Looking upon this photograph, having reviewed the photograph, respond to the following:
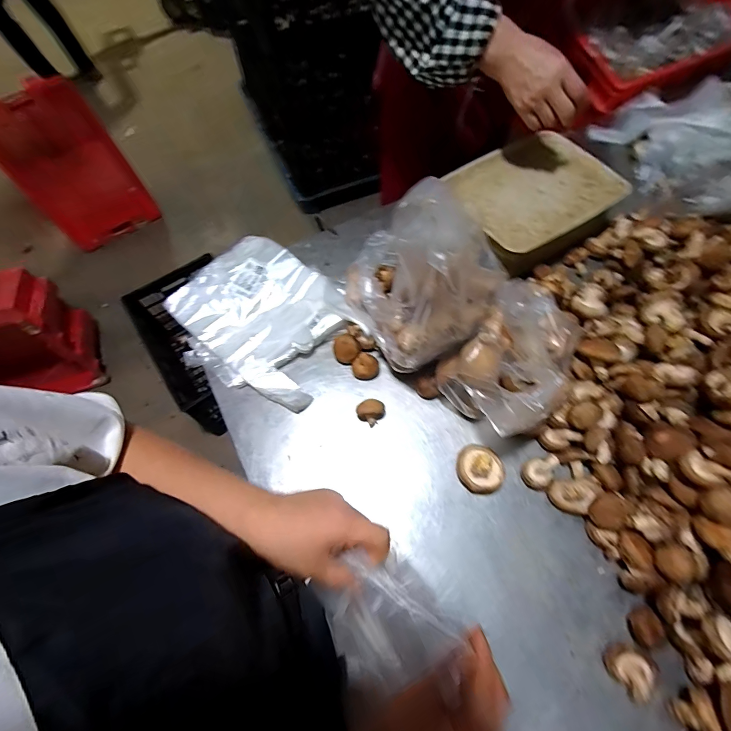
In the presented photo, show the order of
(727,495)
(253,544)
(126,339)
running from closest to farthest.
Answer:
(253,544) → (727,495) → (126,339)

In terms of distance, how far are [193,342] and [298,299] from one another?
19.6 cm

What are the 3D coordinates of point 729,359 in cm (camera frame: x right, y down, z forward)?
(48.8, -0.8, 47.2)

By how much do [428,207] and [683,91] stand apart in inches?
41.64

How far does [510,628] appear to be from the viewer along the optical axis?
43.2cm

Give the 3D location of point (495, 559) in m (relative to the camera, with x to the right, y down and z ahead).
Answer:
(0.171, 0.256, 0.464)

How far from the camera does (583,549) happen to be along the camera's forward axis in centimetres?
46.5

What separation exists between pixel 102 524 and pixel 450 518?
41.5 centimetres

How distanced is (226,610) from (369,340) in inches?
16.38

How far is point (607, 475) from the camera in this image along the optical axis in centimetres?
47.3

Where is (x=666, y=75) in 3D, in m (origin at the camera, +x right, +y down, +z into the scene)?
(0.747, -0.719, 0.873)

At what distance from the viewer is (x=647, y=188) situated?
2.298 ft

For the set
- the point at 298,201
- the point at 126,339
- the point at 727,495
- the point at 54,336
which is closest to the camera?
the point at 727,495

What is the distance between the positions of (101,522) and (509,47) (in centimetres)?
75.6

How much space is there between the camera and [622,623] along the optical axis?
1.434 ft

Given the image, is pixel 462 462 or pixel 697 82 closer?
pixel 462 462

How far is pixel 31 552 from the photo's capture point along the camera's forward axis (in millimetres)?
169

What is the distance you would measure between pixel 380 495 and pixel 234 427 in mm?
245

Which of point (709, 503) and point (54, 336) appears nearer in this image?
point (709, 503)

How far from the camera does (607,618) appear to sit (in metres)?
0.44

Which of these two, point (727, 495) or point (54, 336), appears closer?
point (727, 495)

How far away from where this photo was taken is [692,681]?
39.8 centimetres

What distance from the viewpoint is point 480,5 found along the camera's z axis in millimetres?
515
